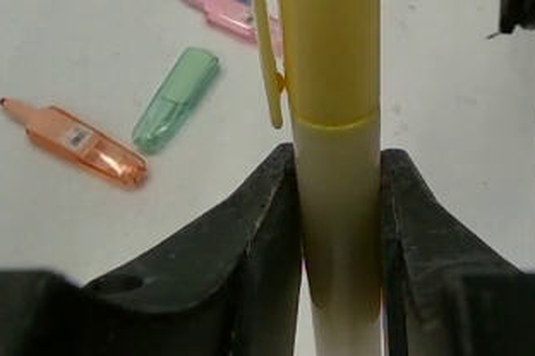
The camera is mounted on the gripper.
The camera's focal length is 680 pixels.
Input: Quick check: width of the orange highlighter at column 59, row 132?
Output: About 2.6 centimeters
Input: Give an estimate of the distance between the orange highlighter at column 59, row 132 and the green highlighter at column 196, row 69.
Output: About 9.8 centimeters
